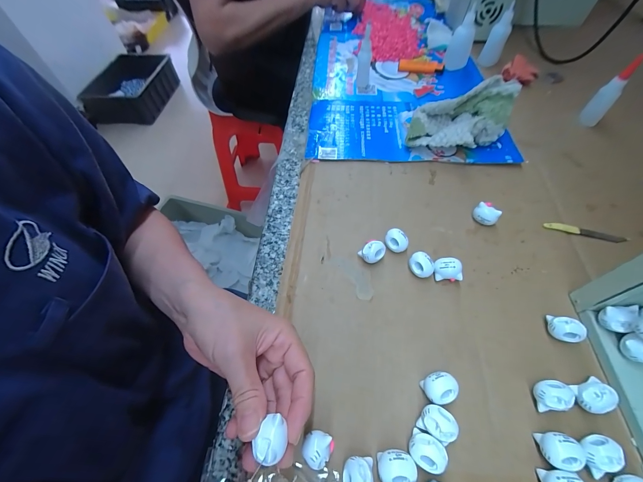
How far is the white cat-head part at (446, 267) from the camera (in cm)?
27.9
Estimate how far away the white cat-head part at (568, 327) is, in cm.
24.5
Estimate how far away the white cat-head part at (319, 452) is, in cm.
20.2
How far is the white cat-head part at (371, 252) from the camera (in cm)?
29.3
